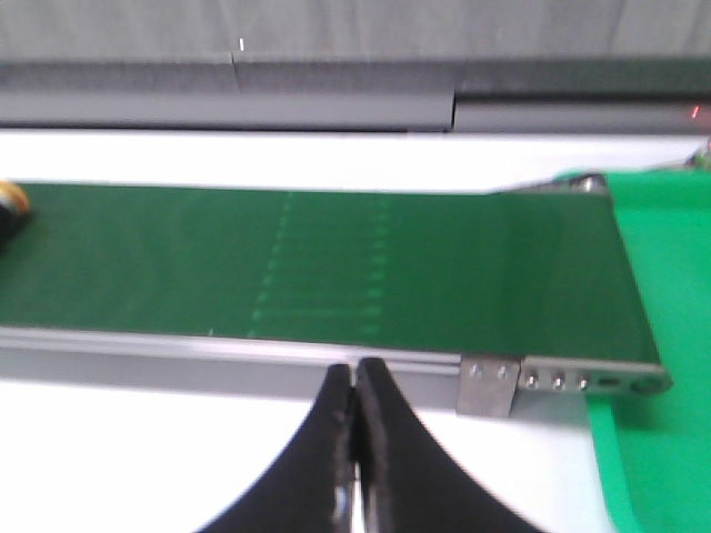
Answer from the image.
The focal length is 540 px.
Operator: Determine whether the spot at pixel (x=487, y=340) is positioned at a distance of less than 9 inches from the camera.
Robot: no
Operator: Work out which of the spot at pixel (x=454, y=465) and the spot at pixel (x=66, y=356) is closer to the camera.
Robot: the spot at pixel (x=454, y=465)
Operator: Depth of the spot at pixel (x=316, y=66) from the viewer?
Robot: ~20.5 inches
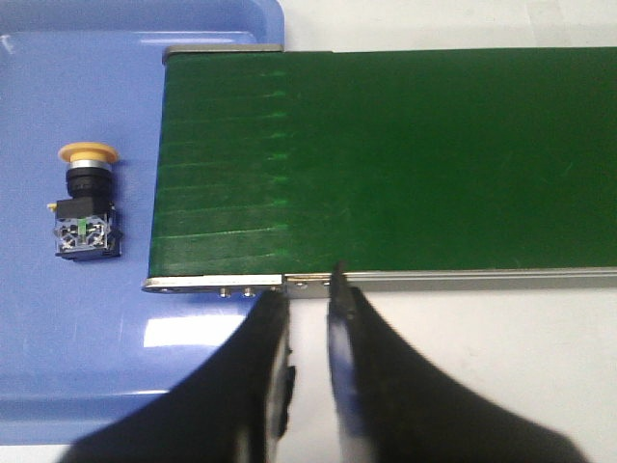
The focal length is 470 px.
Operator: Determine whether the spot at pixel (x=430, y=287) is positioned at a distance of less than 20 inches from the camera.
Robot: yes
Operator: Depth of the spot at pixel (x=573, y=141) from the viewer?
Robot: ~11.2 inches
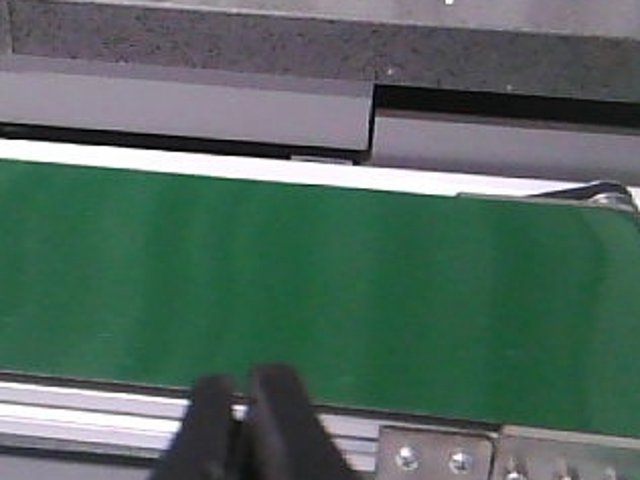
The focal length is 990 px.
Operator: Determine whether the spot at pixel (x=381, y=213) is positioned at a distance of less than 7 inches from the camera.
Robot: no
Operator: Depth of the spot at pixel (x=616, y=400) from the viewer?
Robot: ~12.4 inches
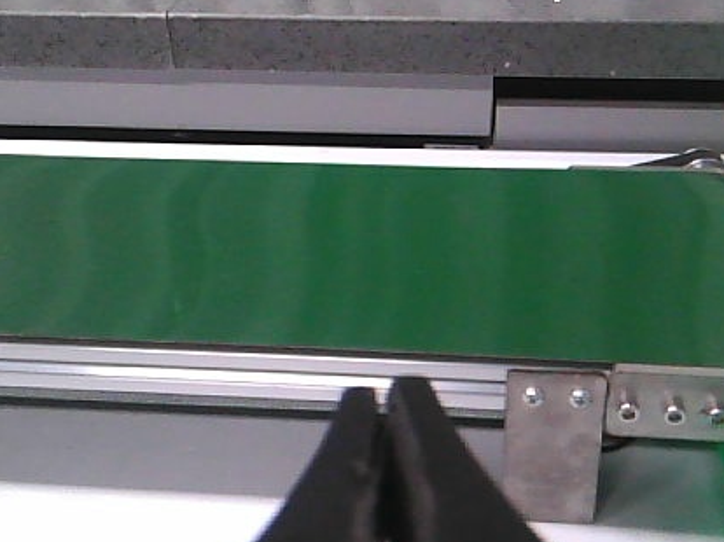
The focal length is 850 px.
Operator: Determine whether the spot at pixel (x=586, y=175) is positioned at a distance of less than 27 inches from the camera.
Robot: yes
Operator: Depth of the spot at pixel (x=375, y=156) from the viewer?
Robot: ~23.2 inches
